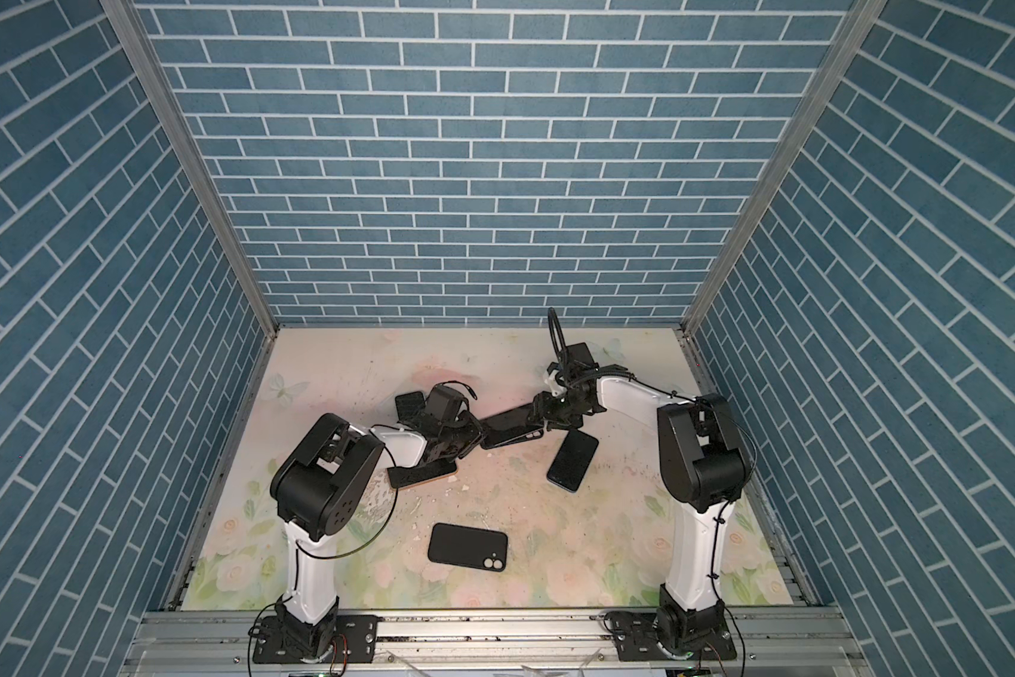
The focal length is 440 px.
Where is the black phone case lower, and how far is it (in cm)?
(452, 544), 85.4 cm
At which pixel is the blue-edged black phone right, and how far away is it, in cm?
(566, 471), 96.7 cm
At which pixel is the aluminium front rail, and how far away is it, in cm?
(150, 641), 75.7 cm
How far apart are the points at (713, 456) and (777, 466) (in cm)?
51.3
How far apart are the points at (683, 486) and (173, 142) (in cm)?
106.9
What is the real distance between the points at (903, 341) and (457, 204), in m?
0.817
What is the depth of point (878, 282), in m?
0.704
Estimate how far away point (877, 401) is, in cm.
70.5
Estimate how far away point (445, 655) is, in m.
0.744
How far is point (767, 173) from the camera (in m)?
0.921
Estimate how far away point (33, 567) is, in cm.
57.1
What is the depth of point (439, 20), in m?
0.727
